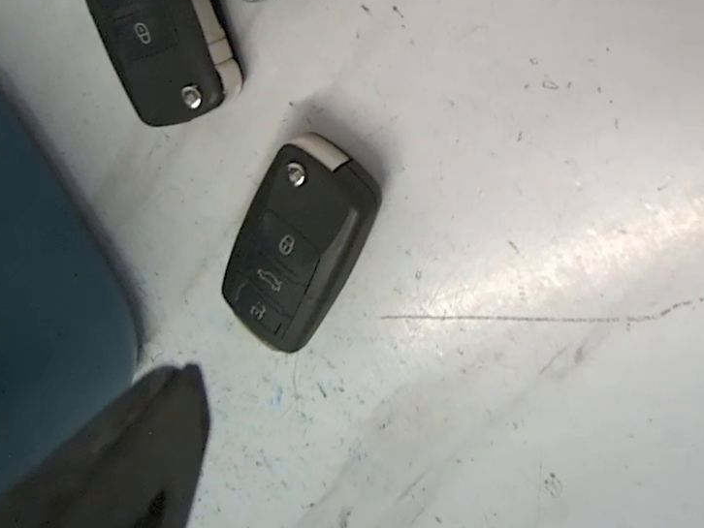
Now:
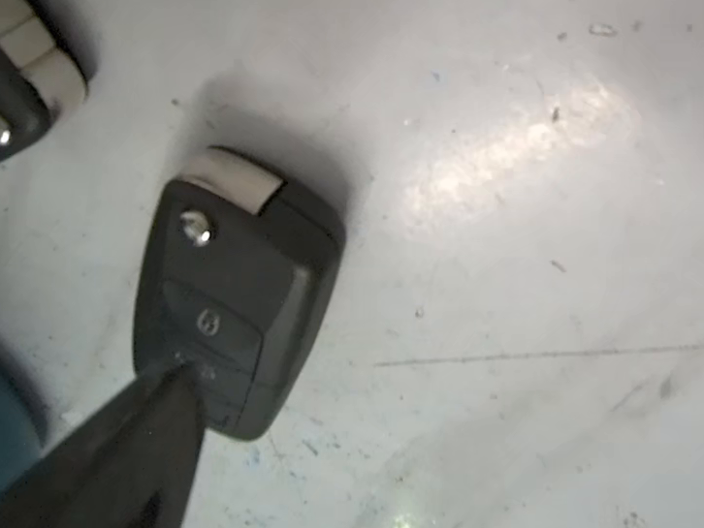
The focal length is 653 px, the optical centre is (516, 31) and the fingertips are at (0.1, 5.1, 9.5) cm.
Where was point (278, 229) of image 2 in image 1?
[344, 181]
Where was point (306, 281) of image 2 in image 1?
[354, 221]
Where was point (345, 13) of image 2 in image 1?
[404, 58]
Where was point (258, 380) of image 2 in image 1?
[308, 293]
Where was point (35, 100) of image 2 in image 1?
[219, 84]
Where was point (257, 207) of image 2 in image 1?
[334, 167]
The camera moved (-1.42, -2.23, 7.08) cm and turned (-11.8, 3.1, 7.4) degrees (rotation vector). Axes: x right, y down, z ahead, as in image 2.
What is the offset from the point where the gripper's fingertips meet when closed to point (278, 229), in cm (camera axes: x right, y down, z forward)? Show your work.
Same point in image 1: (344, 181)
Lens distortion: small
Without the rotation = (344, 181) rotated by (11.8, -3.1, -7.4) degrees = (323, 68)
Shift in y = 68 − 229 = -161 px
Pixels from centre = 68 − 31 = 37 px
Depth = (focal length × move down − pixels from centre × move ahead) ÷ shift = (653 × (-2.23) − 37 × 7.08) ÷ (-161) = (-1456.19 − 261.96) ÷ (-161) = -1718.15 ÷ (-161) = 10.7 cm
Right of the camera ≈ -3.9 cm
Down from the camera ≈ 3.0 cm
From the fingertips = (right, down, depth) − fingertips = (-3.9, 3.0, 10.7) − (0.1, 5.1, 9.5) = (-4.0, -2.1, 1.2) cm
Would closing now pinch that exact spot? no
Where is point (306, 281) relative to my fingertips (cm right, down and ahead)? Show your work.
Same point in image 1: (354, 221)
Lens distortion: small
Without the rotation = (354, 221) rotated by (11.8, -3.1, -7.4) degrees = (340, 104)
Shift in y = 104 − 281 = -177 px
Pixels from centre = 104 − 31 = 73 px
Depth = (focal length × move down − pixels from centre × move ahead) ÷ shift = (653 × (-2.23) − 73 × 7.08) ÷ (-177) = (-1456.19 − 516.84) ÷ (-177) = -1973.03 ÷ (-177) = 11.1 cm
Right of the camera ≈ -3.6 cm
Down from the camera ≈ 4.0 cm
From the fingertips = (right, down, depth) − fingertips = (-3.6, 4.0, 11.1) − (0.1, 5.1, 9.5) = (-3.7, -1.1, 1.6) cm
Would closing now pinch that exact spot? no
